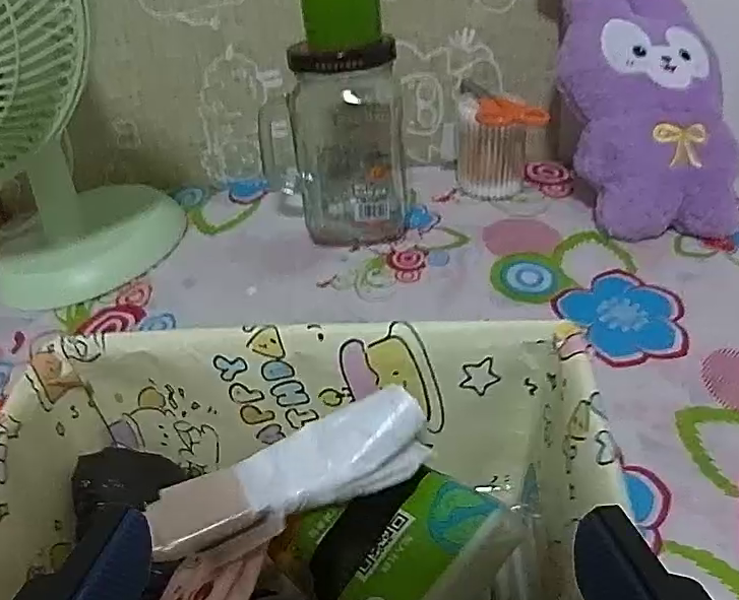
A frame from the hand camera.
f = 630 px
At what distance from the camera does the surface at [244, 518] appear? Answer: The depth is 172 mm.
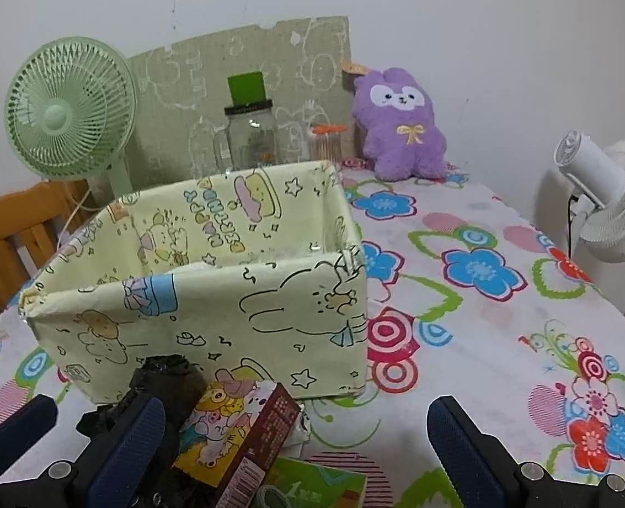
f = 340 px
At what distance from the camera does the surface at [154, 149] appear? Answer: The depth is 600 mm.
